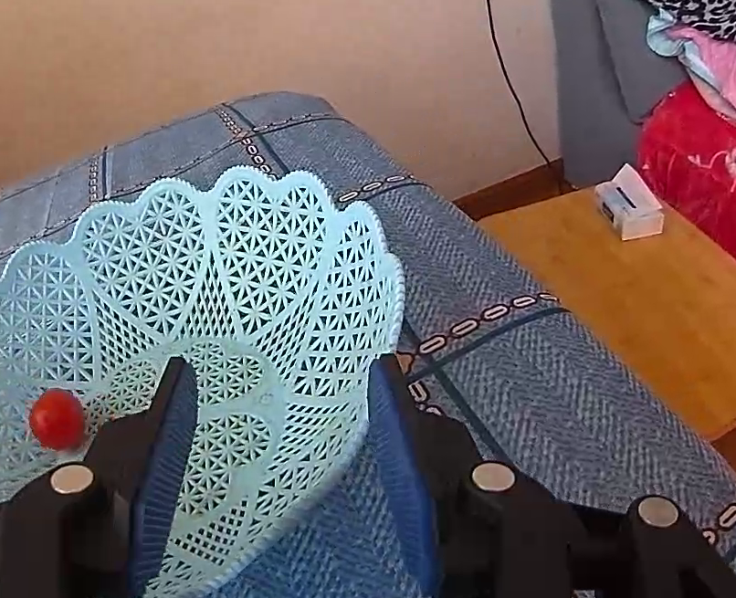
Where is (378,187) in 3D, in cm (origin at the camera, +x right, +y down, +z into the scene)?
(0.7, -6.9, 34.4)

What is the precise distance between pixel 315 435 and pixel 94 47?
1074mm

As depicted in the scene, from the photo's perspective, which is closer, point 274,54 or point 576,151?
point 274,54

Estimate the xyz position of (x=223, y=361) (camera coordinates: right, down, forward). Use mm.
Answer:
(-63, 29, 242)

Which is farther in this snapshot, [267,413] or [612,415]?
[267,413]

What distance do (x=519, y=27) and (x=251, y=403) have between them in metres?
1.380

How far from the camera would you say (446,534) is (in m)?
0.078

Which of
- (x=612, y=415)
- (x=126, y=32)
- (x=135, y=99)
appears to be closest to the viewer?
(x=612, y=415)

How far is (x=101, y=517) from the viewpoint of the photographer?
0.072 m

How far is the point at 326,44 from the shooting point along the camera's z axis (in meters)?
1.144

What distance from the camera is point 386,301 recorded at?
17.4cm

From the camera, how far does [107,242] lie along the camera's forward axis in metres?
0.266

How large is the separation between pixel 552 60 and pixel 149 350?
1461 mm

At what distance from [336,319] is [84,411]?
12.9 cm

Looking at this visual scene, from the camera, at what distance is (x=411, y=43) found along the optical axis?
48.01 inches

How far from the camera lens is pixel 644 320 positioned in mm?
821

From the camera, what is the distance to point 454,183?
1495 mm

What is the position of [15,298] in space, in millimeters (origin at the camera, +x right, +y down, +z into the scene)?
(-176, 4, 244)

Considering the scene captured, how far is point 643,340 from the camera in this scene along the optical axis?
793mm

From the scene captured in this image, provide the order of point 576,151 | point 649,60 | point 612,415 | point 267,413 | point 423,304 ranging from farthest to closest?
point 576,151, point 649,60, point 423,304, point 267,413, point 612,415

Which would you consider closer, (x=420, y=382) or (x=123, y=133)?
(x=420, y=382)

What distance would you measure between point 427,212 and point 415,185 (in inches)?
1.27

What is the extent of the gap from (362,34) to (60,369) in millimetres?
1122
